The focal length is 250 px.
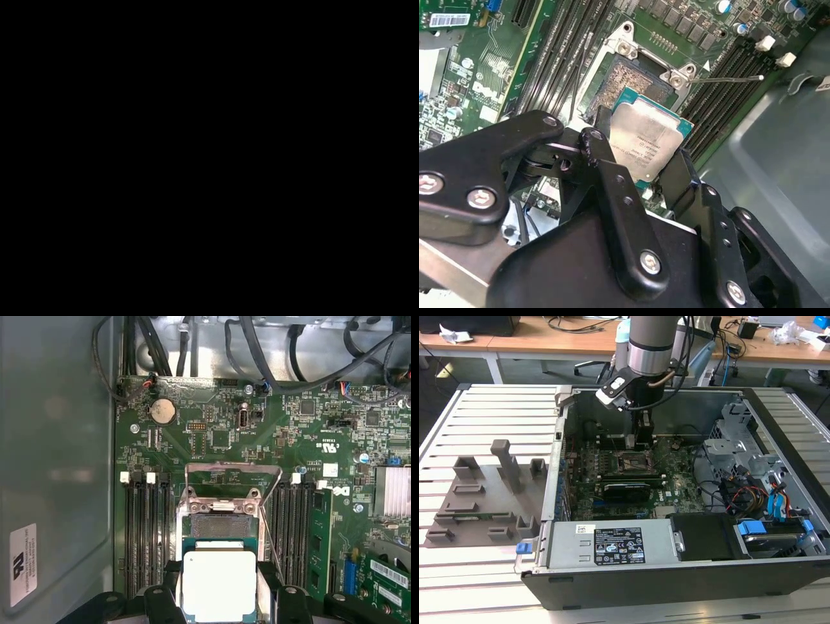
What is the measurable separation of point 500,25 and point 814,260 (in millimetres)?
237

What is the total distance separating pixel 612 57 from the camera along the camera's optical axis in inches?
7.52

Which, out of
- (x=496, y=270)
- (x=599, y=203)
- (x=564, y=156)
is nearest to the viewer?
(x=496, y=270)

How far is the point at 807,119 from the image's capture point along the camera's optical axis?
163 mm

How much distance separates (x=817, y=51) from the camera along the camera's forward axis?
177 millimetres

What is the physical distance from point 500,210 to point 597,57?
0.16 metres

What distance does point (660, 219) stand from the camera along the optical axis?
8.9cm

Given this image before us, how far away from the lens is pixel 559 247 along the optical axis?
6.2cm

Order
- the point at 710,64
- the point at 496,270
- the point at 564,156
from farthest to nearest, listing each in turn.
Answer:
1. the point at 710,64
2. the point at 564,156
3. the point at 496,270

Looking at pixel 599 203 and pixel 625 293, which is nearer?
pixel 625 293

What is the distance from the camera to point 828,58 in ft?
0.55

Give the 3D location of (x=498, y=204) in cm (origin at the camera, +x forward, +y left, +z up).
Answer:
(6.1, 3.0, -1.3)

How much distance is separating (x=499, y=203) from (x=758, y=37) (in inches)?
7.24

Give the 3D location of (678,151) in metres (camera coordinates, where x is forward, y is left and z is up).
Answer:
(0.146, -0.031, 0.001)

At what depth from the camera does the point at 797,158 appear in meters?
0.16

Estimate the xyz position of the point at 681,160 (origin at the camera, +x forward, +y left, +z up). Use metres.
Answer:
(0.139, -0.032, -0.004)

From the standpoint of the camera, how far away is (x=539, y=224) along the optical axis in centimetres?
29.1

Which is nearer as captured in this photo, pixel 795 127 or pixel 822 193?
pixel 822 193

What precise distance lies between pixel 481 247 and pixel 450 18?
139mm

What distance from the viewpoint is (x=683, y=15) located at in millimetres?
177

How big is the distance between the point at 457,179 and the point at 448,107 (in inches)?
7.39

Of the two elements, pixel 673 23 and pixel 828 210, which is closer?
pixel 828 210

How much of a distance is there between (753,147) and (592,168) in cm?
15.2
